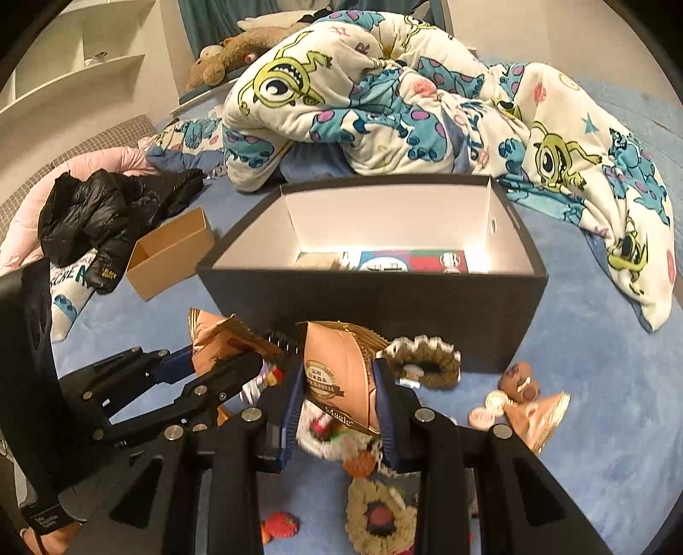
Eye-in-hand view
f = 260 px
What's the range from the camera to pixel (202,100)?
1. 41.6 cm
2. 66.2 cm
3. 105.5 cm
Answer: 3
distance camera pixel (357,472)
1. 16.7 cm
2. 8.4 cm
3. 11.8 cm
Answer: 1
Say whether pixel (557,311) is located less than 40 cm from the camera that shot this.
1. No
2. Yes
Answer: 2
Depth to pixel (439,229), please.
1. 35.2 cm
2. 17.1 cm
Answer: 1
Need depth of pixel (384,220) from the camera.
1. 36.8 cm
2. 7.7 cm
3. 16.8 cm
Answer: 1
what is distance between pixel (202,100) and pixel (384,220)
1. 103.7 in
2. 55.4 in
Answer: 2
